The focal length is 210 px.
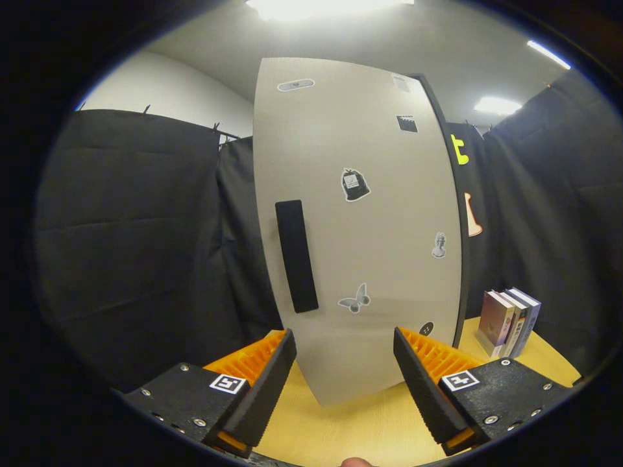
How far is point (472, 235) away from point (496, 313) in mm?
730

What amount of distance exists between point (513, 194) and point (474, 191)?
10.58 inches

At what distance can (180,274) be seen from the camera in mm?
836

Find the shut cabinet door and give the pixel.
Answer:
[374, 259]

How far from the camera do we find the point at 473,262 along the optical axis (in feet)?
3.104

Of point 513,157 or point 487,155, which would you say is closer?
point 513,157

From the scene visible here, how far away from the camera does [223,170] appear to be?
1167 millimetres

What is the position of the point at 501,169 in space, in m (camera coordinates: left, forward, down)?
(-1.137, 0.857, -0.484)

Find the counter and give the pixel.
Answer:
(354, 429)

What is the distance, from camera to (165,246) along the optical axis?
0.799 m

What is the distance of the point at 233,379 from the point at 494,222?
144.8 centimetres

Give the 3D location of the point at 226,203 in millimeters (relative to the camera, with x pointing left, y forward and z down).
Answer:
(484, 1121, -194)

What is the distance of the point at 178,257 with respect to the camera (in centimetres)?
84.9

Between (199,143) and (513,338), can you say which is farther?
(199,143)

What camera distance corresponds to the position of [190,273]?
2.914ft

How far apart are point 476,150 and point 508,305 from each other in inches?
50.56

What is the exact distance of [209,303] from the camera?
92.1 cm

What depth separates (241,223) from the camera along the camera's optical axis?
3.526ft

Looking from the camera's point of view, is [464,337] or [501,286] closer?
[464,337]
